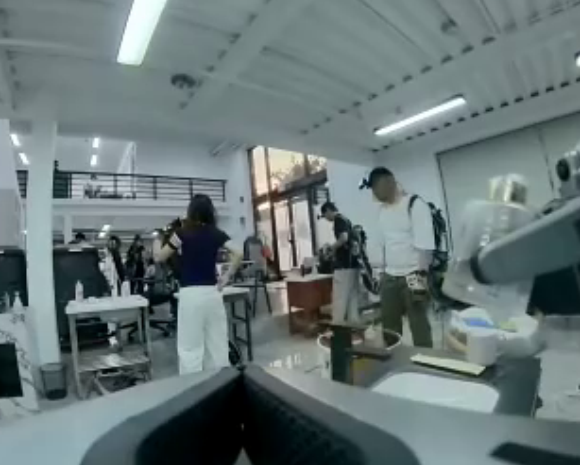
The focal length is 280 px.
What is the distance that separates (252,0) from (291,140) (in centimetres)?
238.2

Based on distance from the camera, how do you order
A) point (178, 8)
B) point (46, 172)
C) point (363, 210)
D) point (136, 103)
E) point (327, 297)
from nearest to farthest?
point (178, 8), point (46, 172), point (136, 103), point (327, 297), point (363, 210)

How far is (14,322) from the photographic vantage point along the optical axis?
1381 mm

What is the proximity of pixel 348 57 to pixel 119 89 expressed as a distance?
2.221 metres

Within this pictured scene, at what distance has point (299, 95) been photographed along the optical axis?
3.074 meters

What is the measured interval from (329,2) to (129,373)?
3.468 metres

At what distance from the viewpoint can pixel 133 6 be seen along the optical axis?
3.848 feet

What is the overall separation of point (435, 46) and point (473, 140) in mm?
2480

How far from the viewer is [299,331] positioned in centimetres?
362.7

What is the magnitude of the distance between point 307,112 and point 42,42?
292.2 cm

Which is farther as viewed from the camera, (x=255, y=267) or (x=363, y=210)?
(x=363, y=210)

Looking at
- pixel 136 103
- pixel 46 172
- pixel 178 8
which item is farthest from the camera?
pixel 136 103

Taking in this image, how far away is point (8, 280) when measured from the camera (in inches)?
70.12

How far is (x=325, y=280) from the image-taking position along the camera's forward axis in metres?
3.738

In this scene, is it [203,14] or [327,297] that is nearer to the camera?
[203,14]

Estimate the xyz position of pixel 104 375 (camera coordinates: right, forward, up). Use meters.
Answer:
(-1.581, 2.000, -1.276)

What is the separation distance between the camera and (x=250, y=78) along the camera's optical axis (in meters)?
2.606

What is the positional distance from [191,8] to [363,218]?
4368mm

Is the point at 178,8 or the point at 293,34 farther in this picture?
the point at 293,34

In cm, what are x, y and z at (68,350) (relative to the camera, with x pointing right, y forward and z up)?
(-220.0, 222.4, -122.9)

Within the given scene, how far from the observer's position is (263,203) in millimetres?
5533

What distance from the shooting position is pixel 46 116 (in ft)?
6.389

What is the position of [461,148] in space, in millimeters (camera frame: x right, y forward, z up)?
(2938, 4501, 1400)
